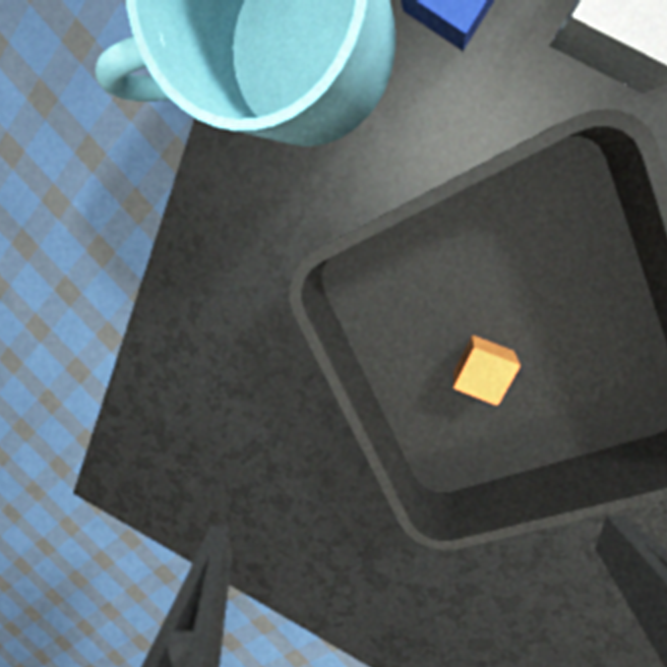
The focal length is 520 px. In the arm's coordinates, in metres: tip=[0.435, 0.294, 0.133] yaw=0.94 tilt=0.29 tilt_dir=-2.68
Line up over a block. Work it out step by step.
Block: at (484, 371)
Spot straight below the gripper: (430, 332)
Gap right in the picture ≈ 0.026 m
Gap up in the picture ≈ -0.012 m
Picture right, in the arm's axes = (cos(yaw), sin(yaw)) = (cos(0.94), sin(0.94)) = (0.590, 0.808)
Picture up, in the arm's axes = (-sin(yaw), cos(yaw)) = (-0.808, 0.590)
Move = gap right × picture right + gap up × picture up = 0.026 × (0.590, 0.808) + (-0.012) × (-0.808, 0.590) = (0.025, 0.014) m
Target = tip + move = (0.435, 0.294) + (0.025, 0.014) = (0.460, 0.308) m
Length of the move = √(0.025² + 0.014²) = 0.029 m
Lined up before moving (within 0.02 m)? 0.029 ≥ 0.02, so no
